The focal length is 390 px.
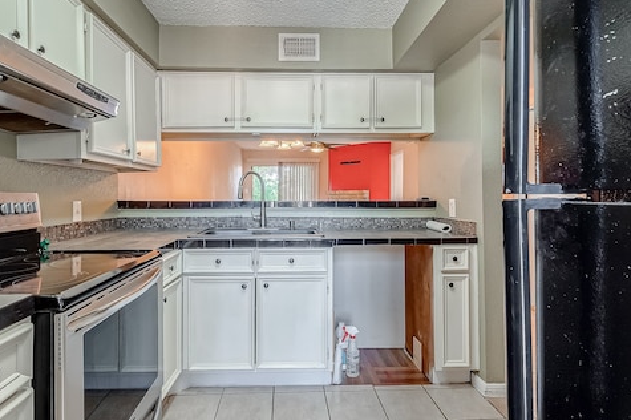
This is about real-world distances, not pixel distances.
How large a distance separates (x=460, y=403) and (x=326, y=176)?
234 inches

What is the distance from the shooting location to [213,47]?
2758 millimetres

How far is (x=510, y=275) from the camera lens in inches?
22.0

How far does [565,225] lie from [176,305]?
7.12 feet

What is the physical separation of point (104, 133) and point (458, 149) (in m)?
2.08

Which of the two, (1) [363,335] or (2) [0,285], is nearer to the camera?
(2) [0,285]

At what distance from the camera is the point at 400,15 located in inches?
99.3

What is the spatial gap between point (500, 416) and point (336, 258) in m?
1.45

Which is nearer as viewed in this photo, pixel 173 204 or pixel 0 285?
pixel 0 285

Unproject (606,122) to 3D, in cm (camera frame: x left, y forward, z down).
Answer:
(-35, 45, -11)

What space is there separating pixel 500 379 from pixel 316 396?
1072mm

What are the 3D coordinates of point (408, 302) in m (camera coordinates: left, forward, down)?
(-0.71, 2.91, 0.70)

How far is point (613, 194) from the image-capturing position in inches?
17.9

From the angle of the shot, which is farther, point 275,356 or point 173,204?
point 173,204

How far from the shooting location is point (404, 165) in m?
3.95

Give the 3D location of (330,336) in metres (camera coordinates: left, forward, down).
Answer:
(-0.09, 2.34, 0.76)

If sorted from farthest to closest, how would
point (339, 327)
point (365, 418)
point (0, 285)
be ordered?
point (339, 327) > point (365, 418) > point (0, 285)

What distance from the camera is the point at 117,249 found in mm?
1924

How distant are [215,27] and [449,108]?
1740 millimetres

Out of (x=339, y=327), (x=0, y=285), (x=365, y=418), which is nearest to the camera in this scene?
(x=0, y=285)

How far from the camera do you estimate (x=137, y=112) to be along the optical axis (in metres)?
2.48

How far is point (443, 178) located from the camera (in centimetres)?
276

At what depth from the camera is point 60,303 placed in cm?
106
